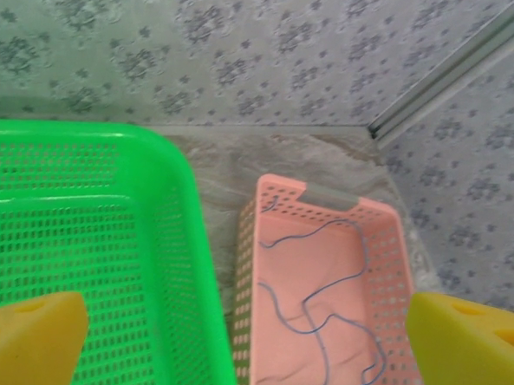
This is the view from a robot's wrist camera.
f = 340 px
Q1. What advance is still needed to bring the fingertips level with the pink basket near x=276, y=358?
A1. about 7.7 inches

Q2. How far to the left or right of where the gripper is pointing is the pink basket near x=276, y=358?
A2. 1.4 inches to the right

Q3. If we only count the gripper's forward direction, how far is the green basket near x=85, y=208 from the fingertips?
A3. about 10.2 inches

Q4. How big is the sideways gap from the hand to the green basket near x=85, y=208, and which way?
A4. 7.0 inches to the left

Q5. In the camera's picture, would you move the gripper up or down to point at the pink basket near x=276, y=358?
A5. down

